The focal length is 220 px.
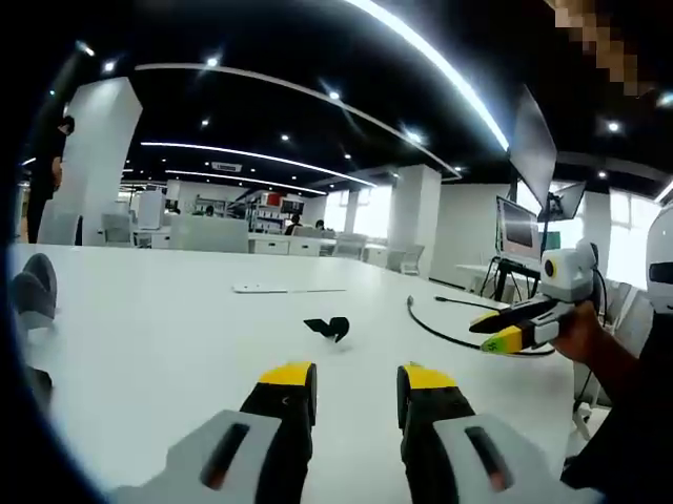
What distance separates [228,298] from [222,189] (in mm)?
6622

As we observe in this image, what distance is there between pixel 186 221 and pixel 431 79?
109.95 inches

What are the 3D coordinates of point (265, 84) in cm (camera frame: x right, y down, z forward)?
(-119.4, -242.0, 220.3)

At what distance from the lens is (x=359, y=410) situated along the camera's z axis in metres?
0.171

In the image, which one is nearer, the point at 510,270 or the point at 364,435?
the point at 364,435

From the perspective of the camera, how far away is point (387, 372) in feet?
0.786

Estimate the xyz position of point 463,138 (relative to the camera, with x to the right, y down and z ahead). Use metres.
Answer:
(1.876, -2.015, 2.973)

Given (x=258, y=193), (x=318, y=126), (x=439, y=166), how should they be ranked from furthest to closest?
(x=258, y=193)
(x=439, y=166)
(x=318, y=126)

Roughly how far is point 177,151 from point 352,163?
15.229 feet

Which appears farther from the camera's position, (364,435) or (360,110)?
(360,110)

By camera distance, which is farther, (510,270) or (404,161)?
(404,161)

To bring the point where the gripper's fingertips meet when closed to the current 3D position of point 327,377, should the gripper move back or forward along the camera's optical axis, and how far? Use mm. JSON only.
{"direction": "forward", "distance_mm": 93}

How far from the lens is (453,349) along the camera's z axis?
30.5 centimetres

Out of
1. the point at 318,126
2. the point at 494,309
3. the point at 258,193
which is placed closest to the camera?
the point at 494,309

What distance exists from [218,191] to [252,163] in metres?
1.404

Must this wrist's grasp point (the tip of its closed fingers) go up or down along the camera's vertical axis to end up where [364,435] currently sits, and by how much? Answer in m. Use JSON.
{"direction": "down", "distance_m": 0.094}

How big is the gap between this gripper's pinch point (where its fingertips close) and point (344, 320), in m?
0.177

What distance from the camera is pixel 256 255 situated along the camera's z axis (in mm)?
964

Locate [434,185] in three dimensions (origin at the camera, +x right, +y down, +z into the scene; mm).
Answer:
(1874, -1636, 4540)

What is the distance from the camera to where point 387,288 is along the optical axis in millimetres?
684

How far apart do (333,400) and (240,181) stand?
268.11 inches

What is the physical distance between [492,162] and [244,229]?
444.1cm

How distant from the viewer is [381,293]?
2.030 ft

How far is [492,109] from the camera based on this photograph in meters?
1.801

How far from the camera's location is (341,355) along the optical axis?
269 mm

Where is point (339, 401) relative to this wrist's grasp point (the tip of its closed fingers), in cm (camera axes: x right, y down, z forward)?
(-0.9, 8.6, 5.5)

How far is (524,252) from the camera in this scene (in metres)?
0.701
